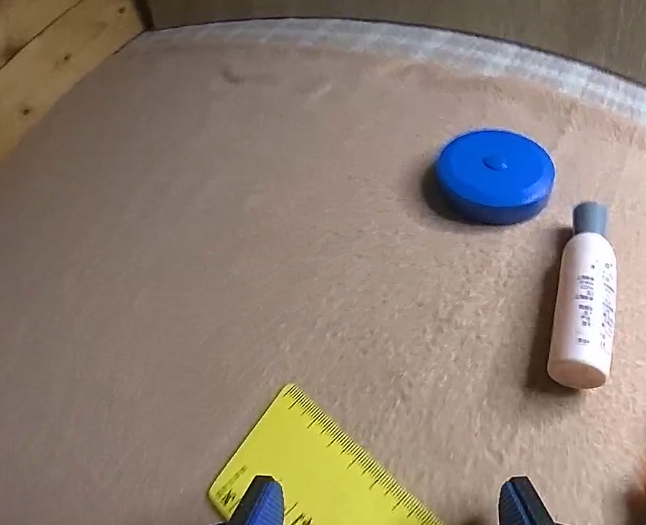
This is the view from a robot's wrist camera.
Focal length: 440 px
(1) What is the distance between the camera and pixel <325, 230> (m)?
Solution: 0.188 metres
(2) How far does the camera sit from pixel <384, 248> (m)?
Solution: 0.175 metres
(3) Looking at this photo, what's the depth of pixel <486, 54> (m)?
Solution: 0.251 metres
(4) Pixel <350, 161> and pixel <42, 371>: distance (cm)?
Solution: 18.9 centimetres
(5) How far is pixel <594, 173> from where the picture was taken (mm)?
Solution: 172 millimetres
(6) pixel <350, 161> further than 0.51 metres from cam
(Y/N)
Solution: N
